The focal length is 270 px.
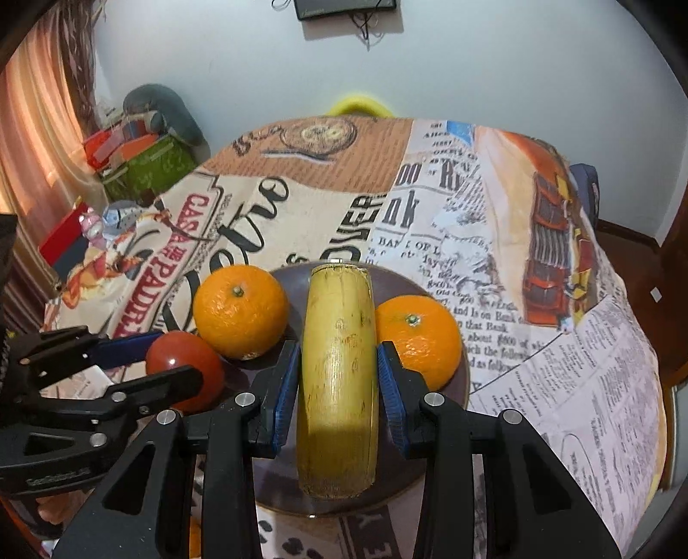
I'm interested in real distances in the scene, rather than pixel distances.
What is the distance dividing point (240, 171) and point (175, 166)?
121.5 centimetres

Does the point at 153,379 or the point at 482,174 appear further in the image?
the point at 482,174

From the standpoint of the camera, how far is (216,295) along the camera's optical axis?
158 millimetres

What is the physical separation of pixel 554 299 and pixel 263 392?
0.783 feet

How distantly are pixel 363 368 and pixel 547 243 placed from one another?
9.94 inches

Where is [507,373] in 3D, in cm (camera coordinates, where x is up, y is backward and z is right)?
(-6.2, -15.1, 11.9)

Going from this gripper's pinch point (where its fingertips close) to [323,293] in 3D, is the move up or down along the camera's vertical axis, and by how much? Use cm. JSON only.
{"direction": "up", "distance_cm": 3.3}

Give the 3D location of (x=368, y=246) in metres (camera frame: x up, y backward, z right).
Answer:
(0.038, -0.256, 0.031)

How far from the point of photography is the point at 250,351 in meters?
0.160

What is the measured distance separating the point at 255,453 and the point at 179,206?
1.244ft

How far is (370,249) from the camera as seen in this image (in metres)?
0.254

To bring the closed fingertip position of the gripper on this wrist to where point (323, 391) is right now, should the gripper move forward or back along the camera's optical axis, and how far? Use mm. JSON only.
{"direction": "back", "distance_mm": 31}

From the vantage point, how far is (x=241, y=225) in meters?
0.297

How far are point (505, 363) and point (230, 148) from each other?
496 mm

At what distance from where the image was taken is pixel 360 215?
0.292 meters

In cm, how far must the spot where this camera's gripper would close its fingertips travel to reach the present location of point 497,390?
11.4

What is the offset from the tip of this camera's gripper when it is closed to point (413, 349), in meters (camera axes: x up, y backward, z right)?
(0.002, -0.005, 0.040)

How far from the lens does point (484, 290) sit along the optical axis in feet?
0.647

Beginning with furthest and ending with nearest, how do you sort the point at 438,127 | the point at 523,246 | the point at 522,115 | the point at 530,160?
the point at 522,115 → the point at 438,127 → the point at 530,160 → the point at 523,246

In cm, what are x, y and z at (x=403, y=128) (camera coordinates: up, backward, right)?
(27.1, -39.4, 11.7)

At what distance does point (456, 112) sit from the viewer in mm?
875

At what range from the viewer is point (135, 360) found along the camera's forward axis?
0.127 m

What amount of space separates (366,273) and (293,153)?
0.317 meters

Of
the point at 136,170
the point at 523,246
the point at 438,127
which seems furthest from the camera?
the point at 136,170

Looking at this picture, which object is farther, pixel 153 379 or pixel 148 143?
pixel 148 143

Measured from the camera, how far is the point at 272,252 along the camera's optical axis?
0.273m

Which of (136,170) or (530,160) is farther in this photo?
(136,170)
